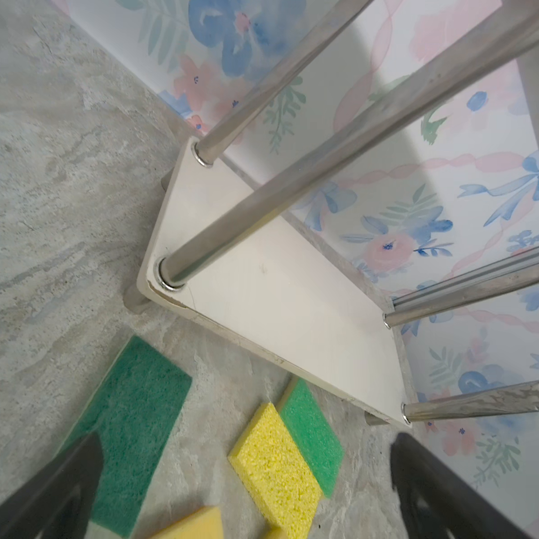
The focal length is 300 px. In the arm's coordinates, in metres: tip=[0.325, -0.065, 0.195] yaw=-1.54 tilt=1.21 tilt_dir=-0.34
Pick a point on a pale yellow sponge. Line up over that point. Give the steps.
Pale yellow sponge: pixel (266, 457)
Where the gripper would land: (55, 477)
Gap right in the picture ≈ 0.197 m
Gap up in the picture ≈ 0.020 m
Picture right, in the arm's axes = (cos(yaw), sin(yaw)) = (cos(-1.54), sin(-1.54)) = (0.031, -1.000)
Picture up, in the arm's axes = (-sin(yaw), cos(yaw)) = (1.000, 0.031)
Move = gap right × picture right + gap up × picture up = 0.197 × (0.031, -1.000) + 0.020 × (1.000, 0.031) = (0.026, -0.196) m
New position = tip + move = (0.325, -0.065) + (0.026, -0.196) = (0.351, -0.261) m
Distance to move = √(0.026² + (-0.196)²) = 0.198 m
Already lined up (within 0.02 m)? 0.198 ≥ 0.02, so no
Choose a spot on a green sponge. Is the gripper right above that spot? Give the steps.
Green sponge: pixel (316, 440)
Where the gripper would land: (55, 477)
Gap right in the picture ≈ 0.288 m
Gap up in the picture ≈ 0.041 m
Picture right, in the arm's axes = (cos(yaw), sin(yaw)) = (cos(-1.54), sin(-1.54)) = (0.031, -1.000)
Picture up, in the arm's axes = (-sin(yaw), cos(yaw)) = (1.000, 0.031)
Move = gap right × picture right + gap up × picture up = 0.288 × (0.031, -1.000) + 0.041 × (1.000, 0.031) = (0.050, -0.287) m
New position = tip + move = (0.325, -0.065) + (0.050, -0.287) = (0.375, -0.352) m
Distance to move = √(0.050² + (-0.287)²) = 0.291 m
Lined up (within 0.02 m)? 0.291 ≥ 0.02, so no
